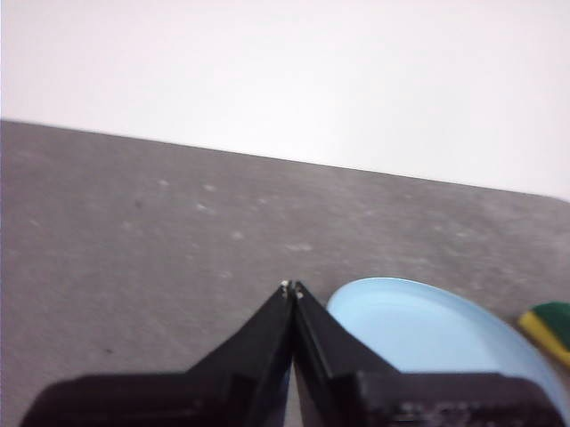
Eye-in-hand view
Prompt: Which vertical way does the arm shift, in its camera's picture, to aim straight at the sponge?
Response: down

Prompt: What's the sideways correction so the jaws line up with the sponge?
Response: right 265mm

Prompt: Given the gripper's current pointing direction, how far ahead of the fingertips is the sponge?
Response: 255mm

